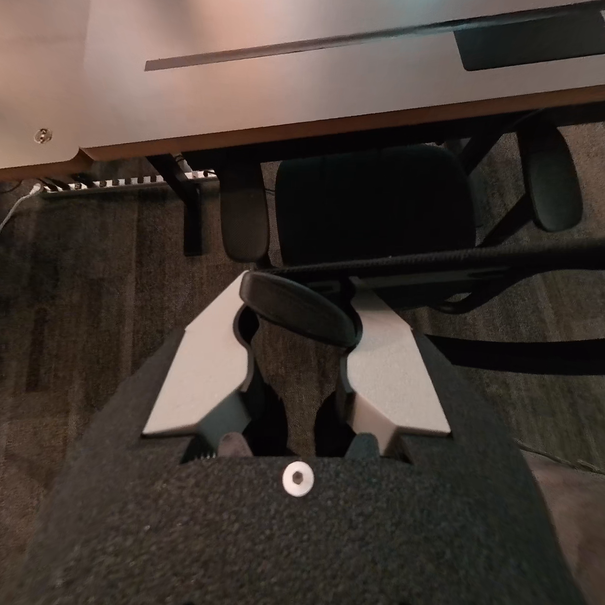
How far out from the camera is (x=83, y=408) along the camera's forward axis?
103.1 centimetres

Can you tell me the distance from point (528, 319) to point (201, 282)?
1384 mm

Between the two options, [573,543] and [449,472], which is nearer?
[449,472]

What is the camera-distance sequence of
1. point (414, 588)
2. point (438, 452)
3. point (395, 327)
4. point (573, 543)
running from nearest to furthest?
point (414, 588) < point (438, 452) < point (395, 327) < point (573, 543)

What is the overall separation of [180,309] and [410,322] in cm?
98.1

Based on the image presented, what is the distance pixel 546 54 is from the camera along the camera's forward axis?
17.06 inches

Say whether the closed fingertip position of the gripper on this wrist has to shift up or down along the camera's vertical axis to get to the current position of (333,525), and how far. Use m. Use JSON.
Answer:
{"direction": "down", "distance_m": 0.053}

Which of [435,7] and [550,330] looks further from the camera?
[550,330]

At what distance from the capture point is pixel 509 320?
1038mm

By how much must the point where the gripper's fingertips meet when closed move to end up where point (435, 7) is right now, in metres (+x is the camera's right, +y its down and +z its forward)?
(0.246, -0.529, 0.315)

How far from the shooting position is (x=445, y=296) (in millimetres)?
479

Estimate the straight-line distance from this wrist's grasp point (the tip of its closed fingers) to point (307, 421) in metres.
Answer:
0.962

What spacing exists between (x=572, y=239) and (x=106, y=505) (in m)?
0.162

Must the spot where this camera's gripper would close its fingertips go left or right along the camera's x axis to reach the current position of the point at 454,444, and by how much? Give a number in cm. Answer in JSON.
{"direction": "right", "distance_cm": 3.6}

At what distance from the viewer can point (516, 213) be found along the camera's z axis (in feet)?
1.769

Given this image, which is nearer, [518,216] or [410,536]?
[410,536]

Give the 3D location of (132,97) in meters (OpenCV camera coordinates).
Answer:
(-0.309, -0.372, 0.461)

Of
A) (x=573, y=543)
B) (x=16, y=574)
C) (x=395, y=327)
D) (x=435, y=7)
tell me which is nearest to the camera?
(x=395, y=327)

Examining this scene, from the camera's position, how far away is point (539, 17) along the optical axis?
1.478ft

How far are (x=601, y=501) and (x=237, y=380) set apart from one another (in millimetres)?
386

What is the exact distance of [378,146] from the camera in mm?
548

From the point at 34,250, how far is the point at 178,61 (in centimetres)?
127.6

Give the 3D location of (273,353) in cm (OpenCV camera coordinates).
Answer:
(-11.9, 20.9, 105.0)

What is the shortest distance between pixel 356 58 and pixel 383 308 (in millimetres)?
563

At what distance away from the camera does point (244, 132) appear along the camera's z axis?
0.440 m

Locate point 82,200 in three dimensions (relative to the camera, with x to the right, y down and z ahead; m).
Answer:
(-1.078, -0.500, 1.245)

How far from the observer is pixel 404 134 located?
510 millimetres
